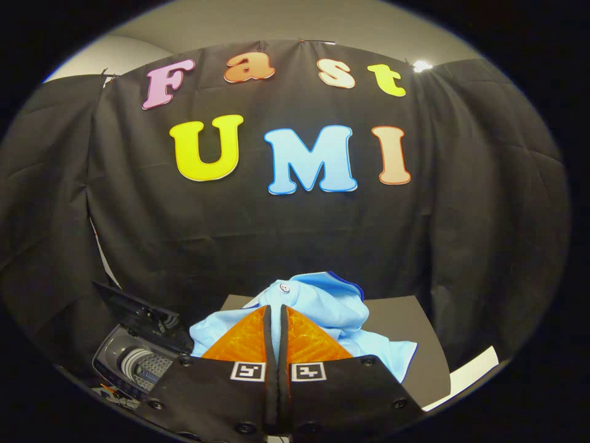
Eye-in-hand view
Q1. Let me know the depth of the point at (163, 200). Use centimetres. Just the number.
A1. 74.5

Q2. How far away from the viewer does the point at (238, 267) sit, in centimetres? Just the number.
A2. 86.9

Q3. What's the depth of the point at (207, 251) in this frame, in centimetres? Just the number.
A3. 83.7

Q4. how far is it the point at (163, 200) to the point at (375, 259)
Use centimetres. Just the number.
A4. 99.0

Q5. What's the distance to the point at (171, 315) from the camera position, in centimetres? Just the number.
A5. 30.5

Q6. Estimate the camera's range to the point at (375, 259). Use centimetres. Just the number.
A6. 84.6

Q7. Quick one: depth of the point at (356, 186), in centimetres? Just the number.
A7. 78.9

